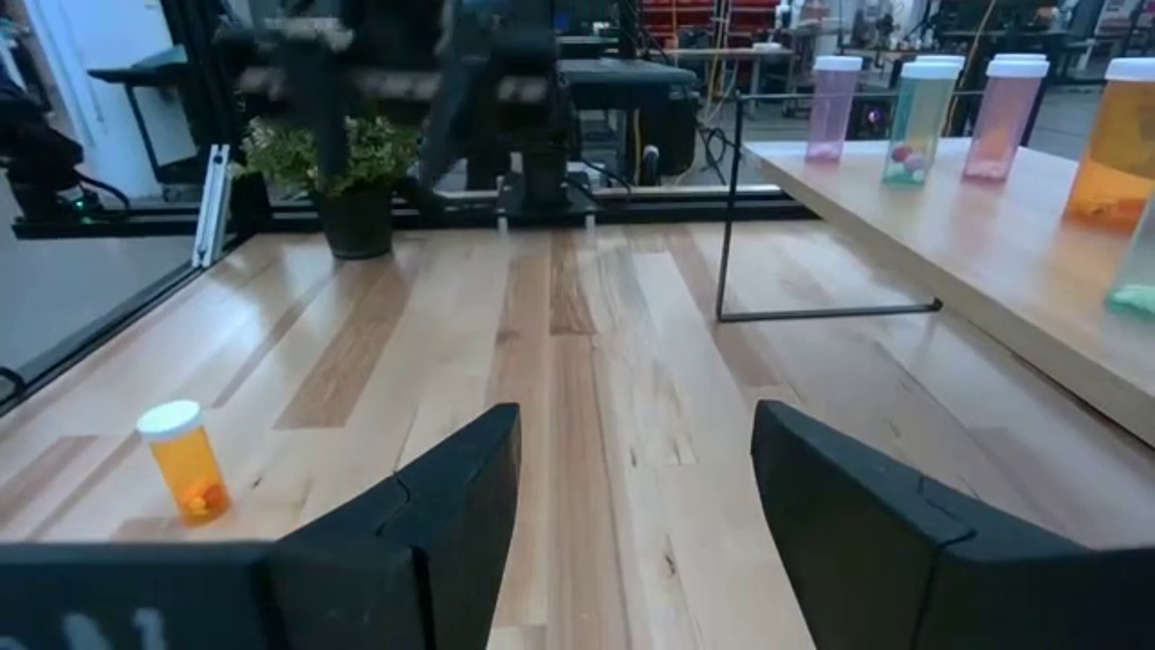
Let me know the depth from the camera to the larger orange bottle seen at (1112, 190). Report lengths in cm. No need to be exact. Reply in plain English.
The depth of the larger orange bottle seen at (1112, 190) is 25 cm.
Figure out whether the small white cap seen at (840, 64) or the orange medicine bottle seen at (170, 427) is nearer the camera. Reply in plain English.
Looking at the orange medicine bottle seen at (170, 427) and the small white cap seen at (840, 64), the camera sits closer to the orange medicine bottle.
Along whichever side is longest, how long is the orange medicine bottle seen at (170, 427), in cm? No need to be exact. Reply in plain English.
End to end, the orange medicine bottle seen at (170, 427) spans about 7 cm.
